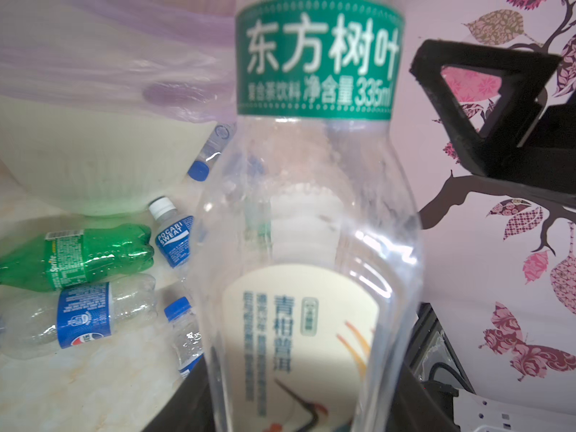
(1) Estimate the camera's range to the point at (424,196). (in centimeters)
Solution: Its depth is about 64.2cm.
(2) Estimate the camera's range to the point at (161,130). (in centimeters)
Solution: Its depth is about 20.5cm.
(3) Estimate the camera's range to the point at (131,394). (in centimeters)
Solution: Its depth is about 30.3cm.
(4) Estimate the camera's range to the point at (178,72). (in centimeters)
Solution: Its depth is about 14.7cm.
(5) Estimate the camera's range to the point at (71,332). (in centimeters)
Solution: Its depth is about 25.4cm.
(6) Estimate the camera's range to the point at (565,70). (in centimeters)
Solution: Its depth is about 41.3cm.
